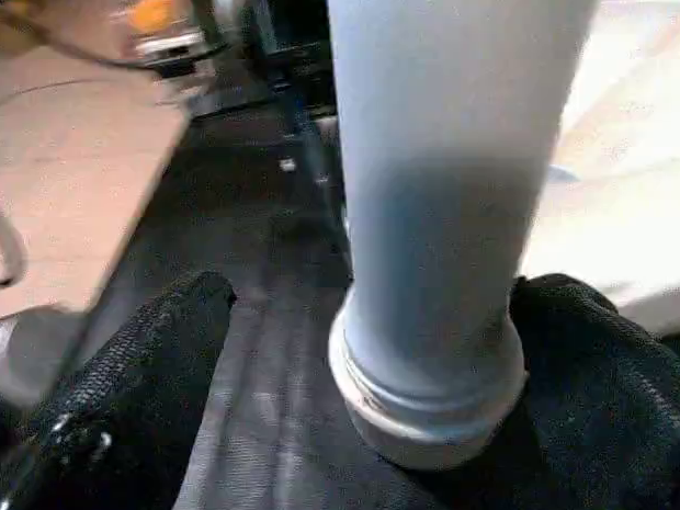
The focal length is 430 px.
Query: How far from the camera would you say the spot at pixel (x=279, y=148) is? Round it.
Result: Approximately 31 cm.
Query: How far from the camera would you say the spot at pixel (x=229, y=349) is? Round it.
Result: Approximately 21 cm.
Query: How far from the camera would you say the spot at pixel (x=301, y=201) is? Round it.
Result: Approximately 27 cm.
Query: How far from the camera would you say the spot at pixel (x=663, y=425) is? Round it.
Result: Approximately 6 cm.
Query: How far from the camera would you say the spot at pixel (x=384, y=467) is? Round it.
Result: Approximately 16 cm.
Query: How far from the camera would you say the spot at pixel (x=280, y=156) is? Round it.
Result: Approximately 30 cm.
